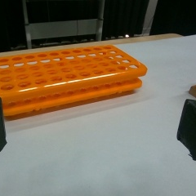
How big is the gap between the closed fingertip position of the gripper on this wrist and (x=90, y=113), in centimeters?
15.9

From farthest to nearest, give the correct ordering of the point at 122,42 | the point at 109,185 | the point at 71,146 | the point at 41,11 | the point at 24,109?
the point at 41,11, the point at 122,42, the point at 24,109, the point at 71,146, the point at 109,185

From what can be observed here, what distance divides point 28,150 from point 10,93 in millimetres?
76

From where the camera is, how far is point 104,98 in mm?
307

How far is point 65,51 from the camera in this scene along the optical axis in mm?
338

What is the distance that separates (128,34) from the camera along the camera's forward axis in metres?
2.649

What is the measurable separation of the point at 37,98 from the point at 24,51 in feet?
1.012

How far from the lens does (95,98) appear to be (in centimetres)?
30.3

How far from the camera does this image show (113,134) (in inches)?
9.54

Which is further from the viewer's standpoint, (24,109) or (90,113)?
(90,113)

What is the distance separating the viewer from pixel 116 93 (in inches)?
12.70

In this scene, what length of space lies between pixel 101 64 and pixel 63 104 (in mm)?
101

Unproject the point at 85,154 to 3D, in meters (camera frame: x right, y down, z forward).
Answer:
(-0.015, 0.066, 0.210)

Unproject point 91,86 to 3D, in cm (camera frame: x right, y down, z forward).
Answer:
(-1.1, -1.8, 28.6)

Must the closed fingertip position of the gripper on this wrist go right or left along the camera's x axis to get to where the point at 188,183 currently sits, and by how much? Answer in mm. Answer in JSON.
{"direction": "right", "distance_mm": 99}

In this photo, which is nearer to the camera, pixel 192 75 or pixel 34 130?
pixel 34 130

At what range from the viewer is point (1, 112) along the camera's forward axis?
0.078m

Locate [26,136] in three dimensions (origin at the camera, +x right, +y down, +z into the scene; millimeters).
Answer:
(-93, 50, 220)

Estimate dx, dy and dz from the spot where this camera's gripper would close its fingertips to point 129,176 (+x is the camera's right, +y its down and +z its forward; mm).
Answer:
(39, 76, 80)

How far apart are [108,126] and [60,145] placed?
0.074m

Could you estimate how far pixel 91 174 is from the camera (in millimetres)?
190

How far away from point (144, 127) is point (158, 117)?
3.5 centimetres

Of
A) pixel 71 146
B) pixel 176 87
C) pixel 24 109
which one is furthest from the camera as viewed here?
pixel 176 87

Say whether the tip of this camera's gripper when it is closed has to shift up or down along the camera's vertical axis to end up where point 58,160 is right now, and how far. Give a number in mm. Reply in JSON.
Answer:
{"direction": "down", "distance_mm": 64}

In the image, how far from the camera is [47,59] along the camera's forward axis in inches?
12.06

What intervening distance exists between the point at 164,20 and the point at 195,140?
1667 mm

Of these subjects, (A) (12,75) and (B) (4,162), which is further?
(A) (12,75)
